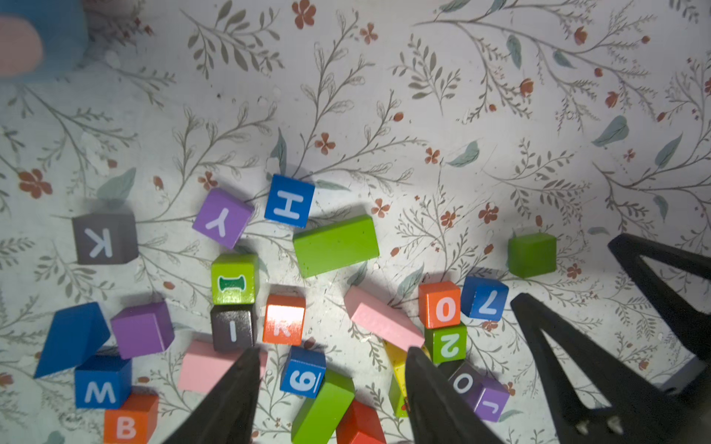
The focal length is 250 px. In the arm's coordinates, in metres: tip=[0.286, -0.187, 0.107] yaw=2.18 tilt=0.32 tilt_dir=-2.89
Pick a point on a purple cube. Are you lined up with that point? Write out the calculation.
Purple cube: pixel (226, 213)
Where the gripper would land: (324, 270)
Error right in the picture ≈ -0.067 m
Error up in the picture ≈ 0.041 m
Picture right, in the arm's axes = (cos(yaw), sin(yaw)) = (cos(2.18), sin(2.18)) = (-0.572, 0.820)
Picture up, in the arm's axes = (-sin(yaw), cos(yaw)) = (-0.820, -0.572)
Move = error right × picture right + error up × picture up = -0.067 × (-0.572, 0.820) + 0.041 × (-0.820, -0.572) = (0.005, -0.078) m
Goal = tip + move = (0.286, -0.187) + (0.005, -0.078) = (0.291, -0.265) m
Distance to move = √(0.005² + (-0.078)²) = 0.078 m
Lined up (within 0.02 m)? 0.078 ≥ 0.02, so no
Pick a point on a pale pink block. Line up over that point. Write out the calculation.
Pale pink block: pixel (371, 313)
Where the gripper would land: (324, 270)
Error right in the picture ≈ 0.032 m
Error up in the picture ≈ -0.027 m
Picture right, in the arm's axes = (cos(yaw), sin(yaw)) = (cos(2.18), sin(2.18)) = (-0.572, 0.820)
Picture up, in the arm's axes = (-sin(yaw), cos(yaw)) = (-0.820, -0.572)
Move = error right × picture right + error up × picture up = 0.032 × (-0.572, 0.820) + (-0.027) × (-0.820, -0.572) = (0.004, 0.042) m
Goal = tip + move = (0.286, -0.187) + (0.004, 0.042) = (0.290, -0.145) m
Distance to move = √(0.004² + 0.042²) = 0.042 m
Lined up to begin with (within 0.02 m)? 0.042 ≥ 0.02, so no
